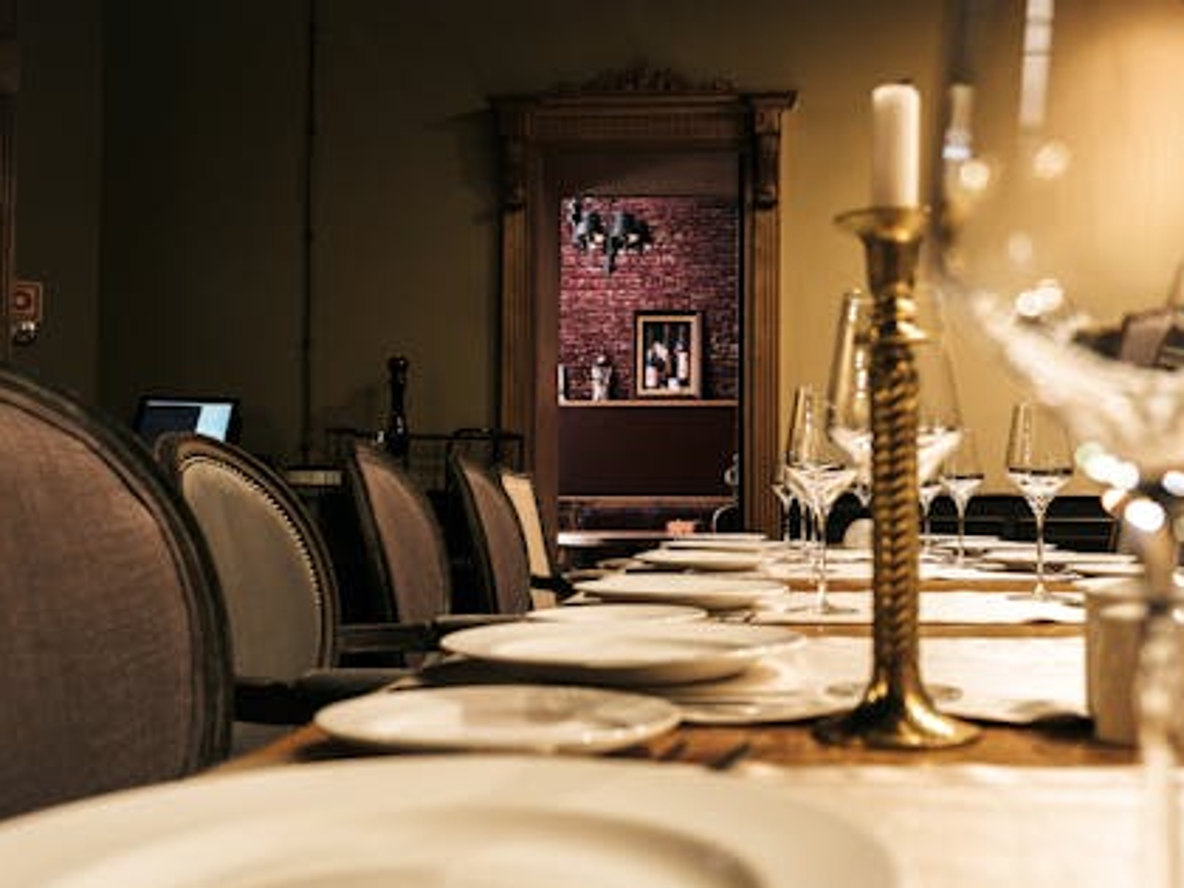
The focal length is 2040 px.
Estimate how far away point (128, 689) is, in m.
1.392
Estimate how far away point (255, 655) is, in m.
2.125
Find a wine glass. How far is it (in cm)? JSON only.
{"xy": [816, 475], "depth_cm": 183.9}
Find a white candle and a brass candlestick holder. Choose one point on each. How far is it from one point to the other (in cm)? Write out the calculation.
White candle: at (895, 148), depth: about 107.0 cm
Brass candlestick holder: at (895, 497), depth: about 107.5 cm
Offset across the image: about 18.3 cm
Depth offset = 107.5 - 107.0 = 0.5 cm
Total distance = sqrt(offset across the image^2 + depth offset^2) = sqrt(18.3^2 + 0.5^2) = 18.3 cm
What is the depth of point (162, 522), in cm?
147.9
